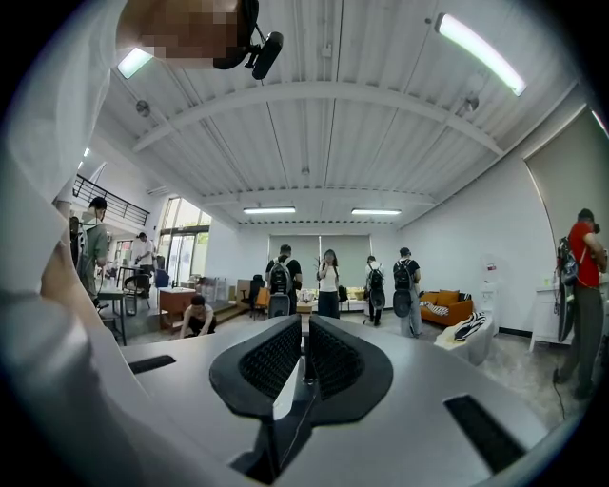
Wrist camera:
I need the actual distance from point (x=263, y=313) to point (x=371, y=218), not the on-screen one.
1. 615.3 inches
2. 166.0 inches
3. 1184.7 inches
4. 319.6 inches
2

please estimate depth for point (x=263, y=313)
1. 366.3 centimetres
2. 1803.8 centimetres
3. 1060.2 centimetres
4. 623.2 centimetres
1

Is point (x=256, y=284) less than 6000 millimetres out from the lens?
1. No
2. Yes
2

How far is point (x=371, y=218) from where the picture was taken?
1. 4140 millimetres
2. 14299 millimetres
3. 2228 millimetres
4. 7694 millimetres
1

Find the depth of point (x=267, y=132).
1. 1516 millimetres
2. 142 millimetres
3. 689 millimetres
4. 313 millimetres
1

